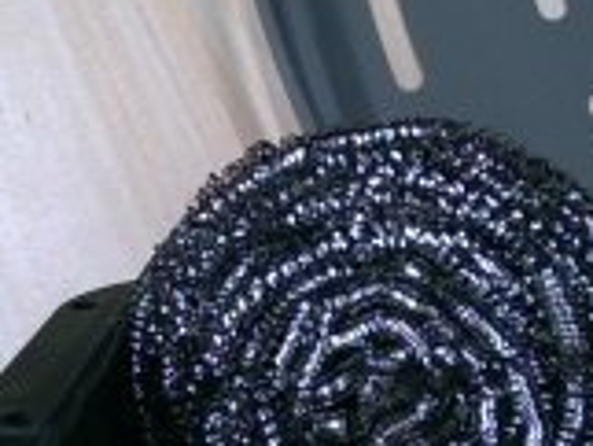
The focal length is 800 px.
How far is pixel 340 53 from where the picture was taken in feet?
0.673

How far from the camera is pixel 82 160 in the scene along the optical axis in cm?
20.9

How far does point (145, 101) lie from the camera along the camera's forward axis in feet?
0.685

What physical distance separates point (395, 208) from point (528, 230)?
1.3 centimetres

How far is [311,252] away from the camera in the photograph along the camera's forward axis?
7.8 centimetres

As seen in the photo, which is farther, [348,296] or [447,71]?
[447,71]

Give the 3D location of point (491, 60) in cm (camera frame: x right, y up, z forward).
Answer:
(4.9, 4.1, 20.5)

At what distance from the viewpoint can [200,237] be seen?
0.264 feet

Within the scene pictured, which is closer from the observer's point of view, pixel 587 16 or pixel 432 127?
pixel 432 127

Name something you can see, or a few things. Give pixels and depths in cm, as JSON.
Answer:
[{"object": "round steel-wool scourer", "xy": [410, 388], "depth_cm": 7.6}]

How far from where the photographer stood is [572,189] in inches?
3.07

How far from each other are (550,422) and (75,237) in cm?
15.6

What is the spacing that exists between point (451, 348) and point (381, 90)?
13.7 cm

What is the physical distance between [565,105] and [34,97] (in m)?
0.136

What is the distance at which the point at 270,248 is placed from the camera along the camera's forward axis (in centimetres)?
7.9

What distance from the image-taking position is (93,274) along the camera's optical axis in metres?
0.207

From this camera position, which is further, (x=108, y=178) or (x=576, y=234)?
(x=108, y=178)

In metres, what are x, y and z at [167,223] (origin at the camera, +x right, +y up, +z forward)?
(-0.033, 0.000, 0.207)
